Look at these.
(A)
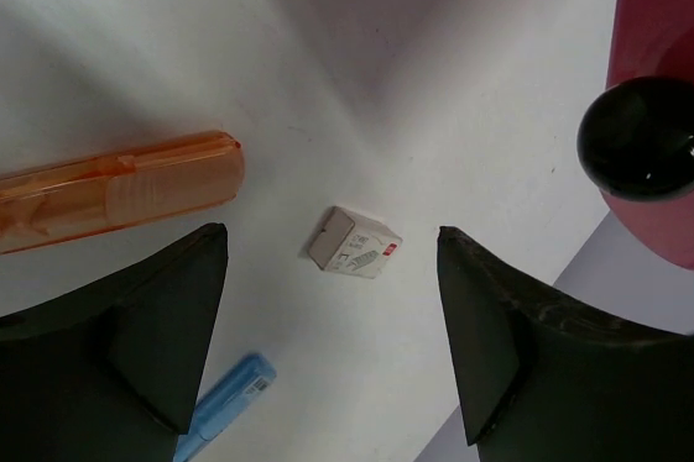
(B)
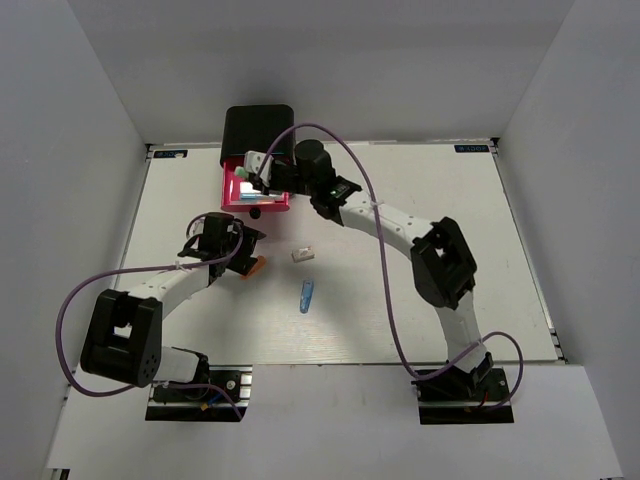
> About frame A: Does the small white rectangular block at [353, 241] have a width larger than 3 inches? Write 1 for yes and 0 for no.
0
